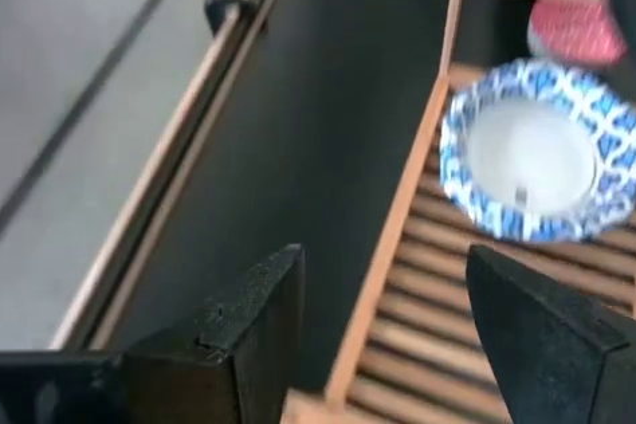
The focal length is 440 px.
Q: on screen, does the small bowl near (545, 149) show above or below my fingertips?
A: above
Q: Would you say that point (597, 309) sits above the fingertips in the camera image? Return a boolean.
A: false
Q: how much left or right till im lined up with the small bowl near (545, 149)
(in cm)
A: right: 18.9 cm
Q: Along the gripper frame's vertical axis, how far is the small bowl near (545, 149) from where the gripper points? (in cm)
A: down: 5.9 cm
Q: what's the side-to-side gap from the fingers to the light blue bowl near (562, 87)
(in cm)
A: right: 20.1 cm
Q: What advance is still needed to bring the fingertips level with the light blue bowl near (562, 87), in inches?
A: 13.3 in
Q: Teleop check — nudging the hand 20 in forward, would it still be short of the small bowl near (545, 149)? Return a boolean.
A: false
